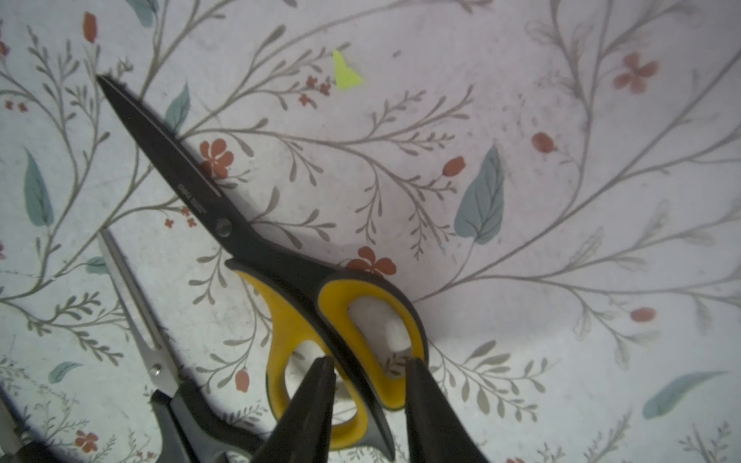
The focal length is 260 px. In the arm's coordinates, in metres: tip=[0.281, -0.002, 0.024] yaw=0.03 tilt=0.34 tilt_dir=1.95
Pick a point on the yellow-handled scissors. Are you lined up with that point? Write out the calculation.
Yellow-handled scissors: pixel (256, 244)
Going straight down, the gripper lands at: (370, 361)
Error right in the image ≈ -0.047 m
Error up in the image ≈ 0.042 m
Image right, in the arm's axes = (cos(yaw), sin(yaw)) = (cos(0.03), sin(0.03)) = (1.000, 0.030)
Image up, in the arm's axes = (-sin(yaw), cos(yaw)) = (-0.030, 1.000)
Move = error right × image right + error up × image up = -0.047 × (1.000, 0.030) + 0.042 × (-0.030, 1.000) = (-0.048, 0.041) m
Target = tip + move = (0.281, -0.002) + (-0.048, 0.041) = (0.233, 0.039) m
Distance to move = √((-0.048)² + 0.041²) = 0.063 m
Lined up (within 0.02 m)? 0.063 ≥ 0.02, so no
